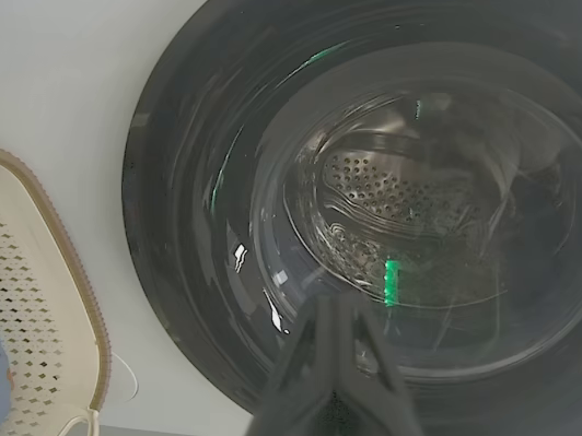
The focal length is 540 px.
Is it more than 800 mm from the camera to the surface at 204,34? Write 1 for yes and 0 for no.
0

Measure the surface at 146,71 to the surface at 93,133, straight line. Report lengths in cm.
about 7.6 cm

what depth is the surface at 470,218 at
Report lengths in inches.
about 18.0 in

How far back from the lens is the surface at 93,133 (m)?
about 0.443 m

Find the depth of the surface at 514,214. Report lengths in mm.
about 435 mm

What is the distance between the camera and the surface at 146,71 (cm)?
about 40.2 cm

